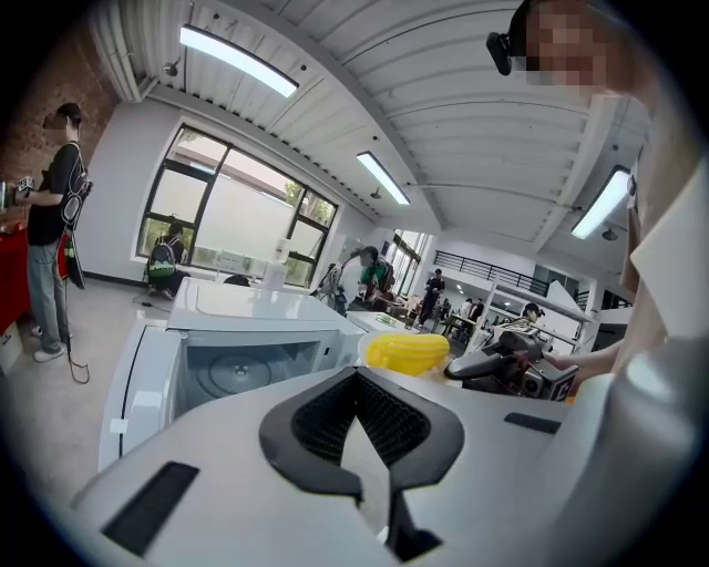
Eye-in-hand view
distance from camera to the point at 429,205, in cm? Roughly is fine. 259 cm.
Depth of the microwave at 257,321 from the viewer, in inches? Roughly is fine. 12 in.
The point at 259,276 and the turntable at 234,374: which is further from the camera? The point at 259,276.
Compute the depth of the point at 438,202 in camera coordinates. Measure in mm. 2713 mm.
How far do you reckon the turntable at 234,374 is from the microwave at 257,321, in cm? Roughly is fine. 23 cm.
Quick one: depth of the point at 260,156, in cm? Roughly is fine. 236 cm.
